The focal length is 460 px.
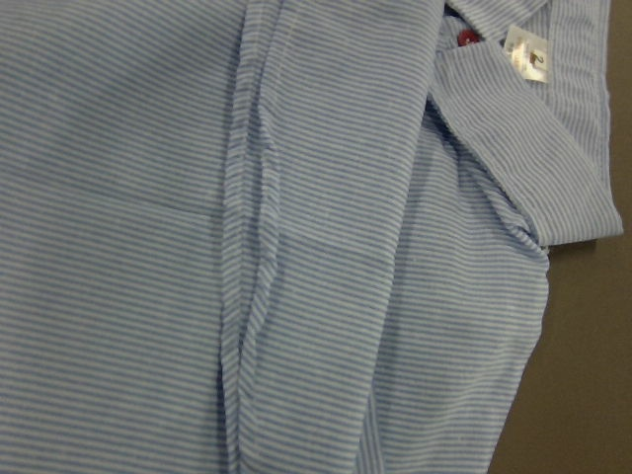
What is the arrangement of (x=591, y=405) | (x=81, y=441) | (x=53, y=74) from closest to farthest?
(x=81, y=441)
(x=53, y=74)
(x=591, y=405)

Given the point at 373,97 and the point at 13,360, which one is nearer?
the point at 13,360

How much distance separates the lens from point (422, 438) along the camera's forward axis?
6.76 inches

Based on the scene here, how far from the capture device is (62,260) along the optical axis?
0.511 feet

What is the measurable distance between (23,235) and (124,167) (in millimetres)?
41

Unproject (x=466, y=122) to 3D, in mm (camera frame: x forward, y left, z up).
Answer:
(209, -68, 52)

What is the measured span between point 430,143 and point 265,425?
135mm

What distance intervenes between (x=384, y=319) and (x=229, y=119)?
0.101 m

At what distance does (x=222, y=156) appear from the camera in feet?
0.593

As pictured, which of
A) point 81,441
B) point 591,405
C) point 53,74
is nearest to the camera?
point 81,441

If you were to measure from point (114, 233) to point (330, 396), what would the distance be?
9.7 cm

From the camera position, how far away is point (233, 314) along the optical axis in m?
0.165

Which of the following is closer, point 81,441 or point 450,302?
point 81,441

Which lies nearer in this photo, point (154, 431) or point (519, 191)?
point (154, 431)

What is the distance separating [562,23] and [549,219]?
0.372 ft

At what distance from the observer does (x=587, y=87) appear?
231mm

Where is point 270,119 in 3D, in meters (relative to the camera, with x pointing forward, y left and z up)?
(0.187, 0.019, 0.047)

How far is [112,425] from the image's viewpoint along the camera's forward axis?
0.483 ft

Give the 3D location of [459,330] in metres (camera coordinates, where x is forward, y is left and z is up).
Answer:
(0.181, -0.056, -0.038)

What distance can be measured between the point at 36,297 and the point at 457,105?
0.615ft

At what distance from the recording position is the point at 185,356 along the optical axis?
0.158 metres

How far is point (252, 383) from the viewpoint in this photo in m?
0.160

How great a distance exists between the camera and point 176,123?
0.591 ft
